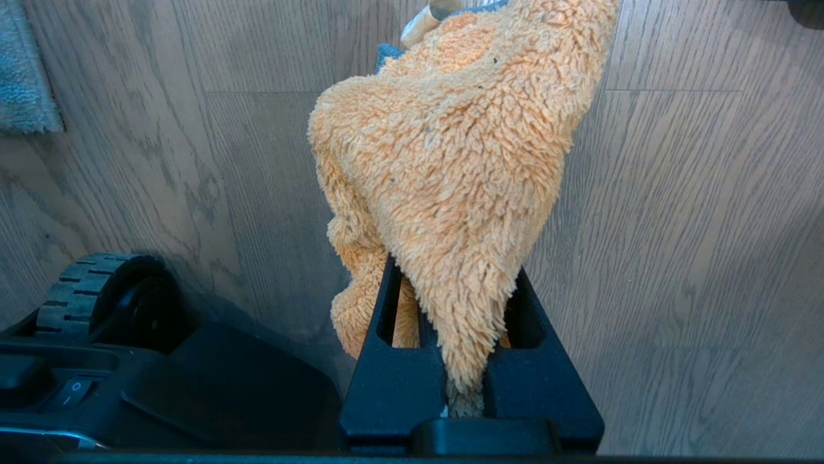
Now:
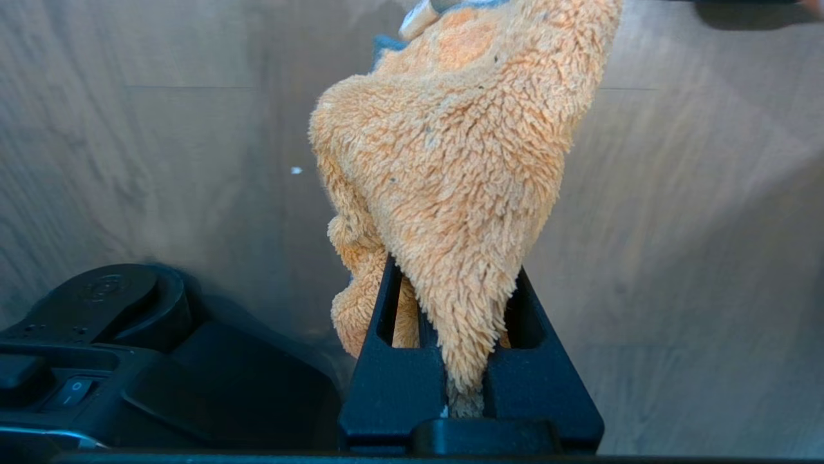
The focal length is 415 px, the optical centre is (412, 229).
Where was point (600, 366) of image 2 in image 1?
[662, 368]
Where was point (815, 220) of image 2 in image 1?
out of view
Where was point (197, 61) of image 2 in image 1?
[279, 65]
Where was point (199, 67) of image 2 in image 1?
[280, 71]
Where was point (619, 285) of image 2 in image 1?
[688, 287]
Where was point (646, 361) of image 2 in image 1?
[709, 363]
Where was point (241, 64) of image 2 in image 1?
[322, 68]
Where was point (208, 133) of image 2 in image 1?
[284, 137]
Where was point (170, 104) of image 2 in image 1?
[248, 109]
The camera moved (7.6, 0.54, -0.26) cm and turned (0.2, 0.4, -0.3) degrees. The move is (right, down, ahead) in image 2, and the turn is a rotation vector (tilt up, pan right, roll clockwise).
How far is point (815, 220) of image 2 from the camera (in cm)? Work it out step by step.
In image 1: out of view, so can't triangulate
Depth ≈ 43.7 cm
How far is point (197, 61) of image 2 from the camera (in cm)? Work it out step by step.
In image 1: (279, 65)
Lens distortion: small
With the camera's turn undone = (279, 65) rotated by (-0.2, -0.4, 0.3) degrees = (277, 66)
Parallax in x = 277 − 197 = 80 px
Pixels from centre = 277 − 412 = -135 px
Depth = (focal length × move right − pixels from centre × move ahead) / parallax = (415 × 7.6 − (-135) × (-0.26)) / 80 = (3154 − 35.1) / 80 = 3118.9 / 80 = 39.0 cm
